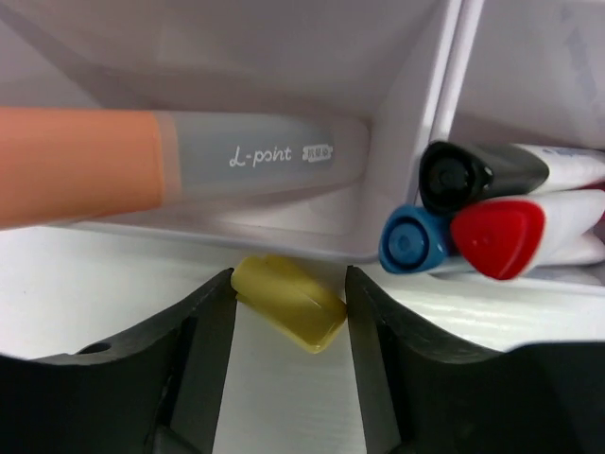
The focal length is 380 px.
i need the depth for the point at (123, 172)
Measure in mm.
80 mm
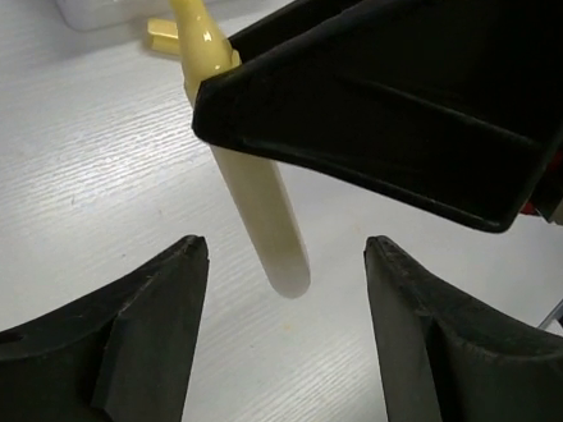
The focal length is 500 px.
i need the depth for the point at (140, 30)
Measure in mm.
374 mm
